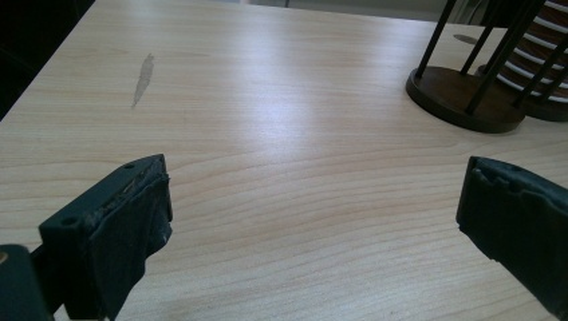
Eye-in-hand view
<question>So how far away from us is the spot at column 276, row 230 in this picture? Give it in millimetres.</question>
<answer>147 mm</answer>
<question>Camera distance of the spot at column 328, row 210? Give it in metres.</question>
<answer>0.162 m</answer>
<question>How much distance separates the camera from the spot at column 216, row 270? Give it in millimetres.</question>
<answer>127 mm</answer>
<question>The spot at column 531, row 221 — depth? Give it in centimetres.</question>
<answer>6.7 cm</answer>
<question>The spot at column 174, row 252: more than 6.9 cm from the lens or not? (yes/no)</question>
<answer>Yes</answer>
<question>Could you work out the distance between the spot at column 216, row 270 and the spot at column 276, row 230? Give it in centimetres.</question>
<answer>3.5 cm</answer>
